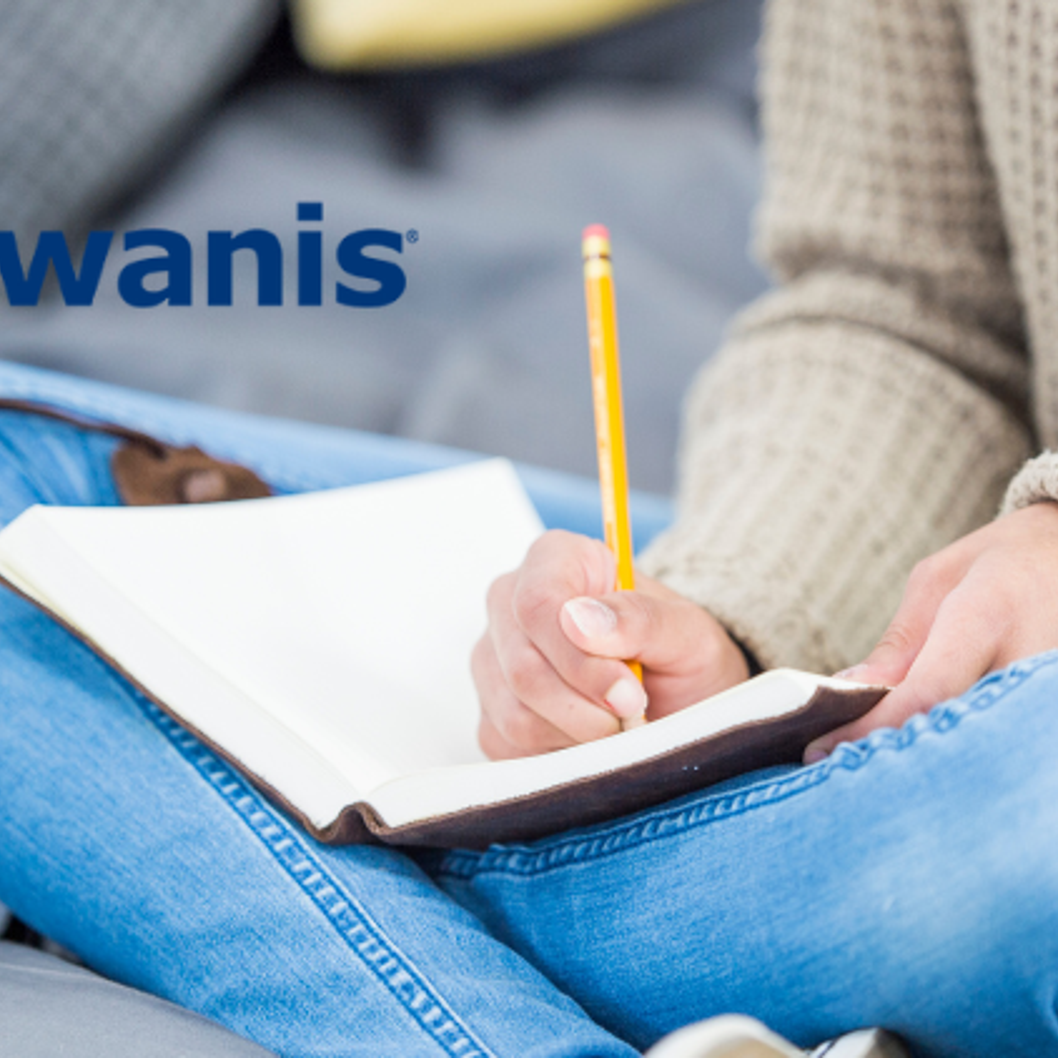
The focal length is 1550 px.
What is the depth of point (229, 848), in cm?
51.6
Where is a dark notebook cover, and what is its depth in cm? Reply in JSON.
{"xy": [572, 793], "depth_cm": 46.4}
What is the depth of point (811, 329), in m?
0.780
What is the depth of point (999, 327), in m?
0.793
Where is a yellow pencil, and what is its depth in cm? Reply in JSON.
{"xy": [610, 414], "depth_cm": 53.1}
